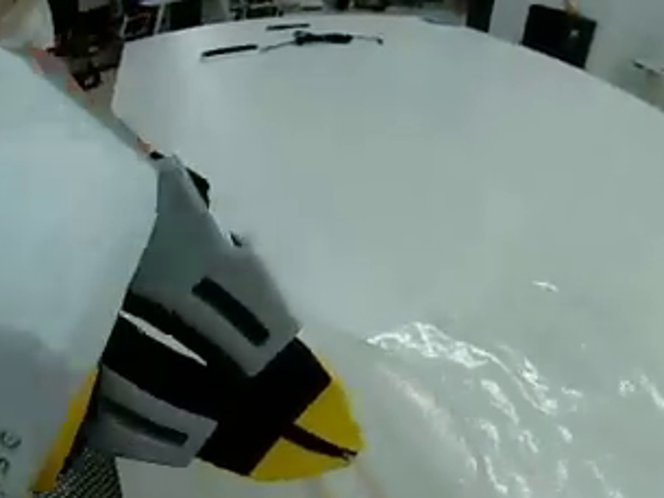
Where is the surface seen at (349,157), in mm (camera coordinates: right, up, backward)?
(16, 98, -487)

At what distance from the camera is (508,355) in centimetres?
26.4

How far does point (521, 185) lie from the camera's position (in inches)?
18.00

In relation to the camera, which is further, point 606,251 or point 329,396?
point 606,251

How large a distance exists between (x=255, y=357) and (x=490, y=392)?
16.3cm

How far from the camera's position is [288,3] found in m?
4.395

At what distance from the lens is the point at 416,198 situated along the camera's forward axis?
0.419 meters

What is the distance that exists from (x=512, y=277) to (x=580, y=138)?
426 mm

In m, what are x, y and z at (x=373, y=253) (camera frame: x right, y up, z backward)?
(0.031, -0.003, -0.348)

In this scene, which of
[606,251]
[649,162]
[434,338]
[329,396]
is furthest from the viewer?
[649,162]

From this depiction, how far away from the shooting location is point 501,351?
26.8 cm

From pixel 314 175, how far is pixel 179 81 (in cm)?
48.4

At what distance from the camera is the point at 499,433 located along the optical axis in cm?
21.8

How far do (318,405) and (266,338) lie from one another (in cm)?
3.8

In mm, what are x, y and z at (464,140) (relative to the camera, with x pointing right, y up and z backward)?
(160, 142, -552)

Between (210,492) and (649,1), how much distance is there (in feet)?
8.832

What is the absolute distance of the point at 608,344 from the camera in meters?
0.272

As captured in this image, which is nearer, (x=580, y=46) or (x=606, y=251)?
(x=606, y=251)

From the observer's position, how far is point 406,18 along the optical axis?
1.592 metres

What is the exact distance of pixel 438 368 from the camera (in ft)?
0.843

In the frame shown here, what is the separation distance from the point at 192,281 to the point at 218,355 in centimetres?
2.8

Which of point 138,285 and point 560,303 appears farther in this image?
point 560,303

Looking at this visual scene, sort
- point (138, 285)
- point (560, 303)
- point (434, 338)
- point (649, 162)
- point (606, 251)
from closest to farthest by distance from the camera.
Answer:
1. point (138, 285)
2. point (434, 338)
3. point (560, 303)
4. point (606, 251)
5. point (649, 162)
